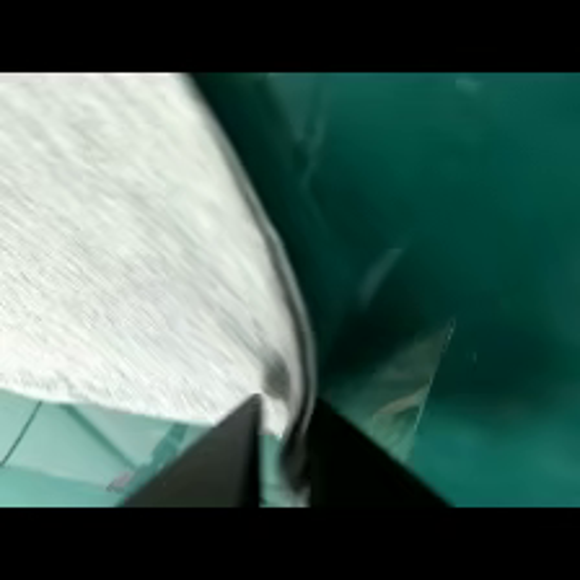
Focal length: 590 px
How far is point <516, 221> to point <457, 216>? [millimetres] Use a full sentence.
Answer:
Measured in 3D, the distance from point <516, 221> to point <457, 216> is 10 millimetres.
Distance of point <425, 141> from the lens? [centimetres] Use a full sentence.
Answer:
Seen from the camera, point <425, 141> lies at a depth of 10.4 centimetres.
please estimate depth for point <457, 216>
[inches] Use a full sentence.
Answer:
Point <457, 216> appears at a camera distance of 4.4 inches.
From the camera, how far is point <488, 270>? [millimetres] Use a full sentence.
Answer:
Point <488, 270> is at a depth of 120 millimetres.
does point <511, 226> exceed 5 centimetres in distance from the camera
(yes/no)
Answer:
yes
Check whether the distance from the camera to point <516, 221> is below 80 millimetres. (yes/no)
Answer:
no
